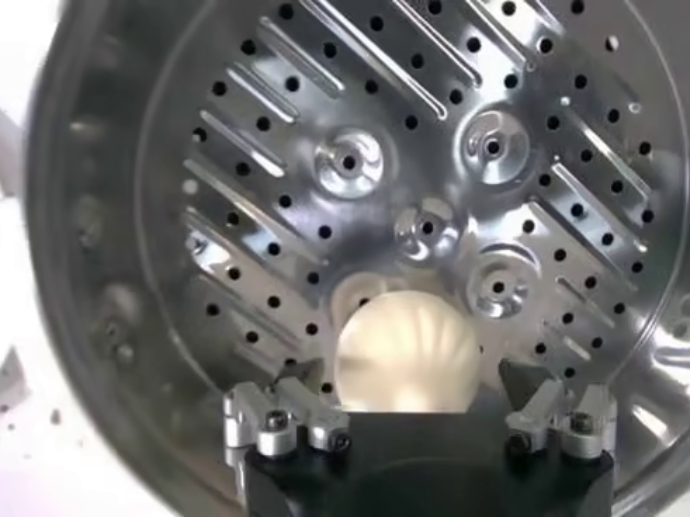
distance the tray at [359, 155] to the baozi at [408, 351] - 10.1 cm
distance the point at [652, 457] to the point at [420, 174] - 16.6 cm
distance the point at [257, 191] to the point at [287, 339] - 7.9 cm
distance the point at [482, 325] to the point at [233, 221] - 14.0 cm
range to the tray at [359, 155] - 22.6 cm
